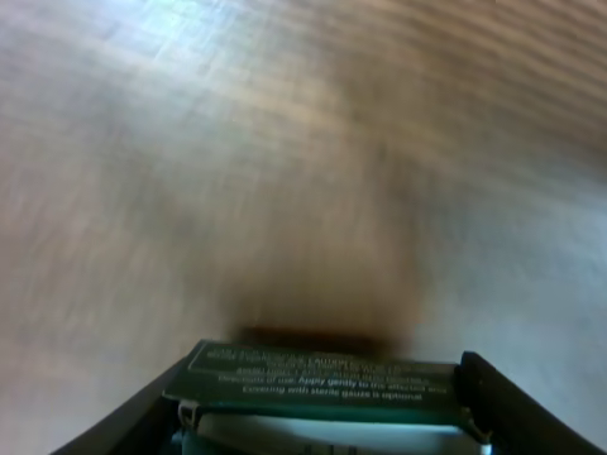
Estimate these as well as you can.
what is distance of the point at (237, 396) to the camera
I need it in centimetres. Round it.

7 cm

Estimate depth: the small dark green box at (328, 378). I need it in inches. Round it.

3 in

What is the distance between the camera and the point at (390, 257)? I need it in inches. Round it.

4 in

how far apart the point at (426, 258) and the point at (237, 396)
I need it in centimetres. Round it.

6 cm

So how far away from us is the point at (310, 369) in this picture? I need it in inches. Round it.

3 in

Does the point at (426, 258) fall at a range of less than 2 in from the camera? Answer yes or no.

no

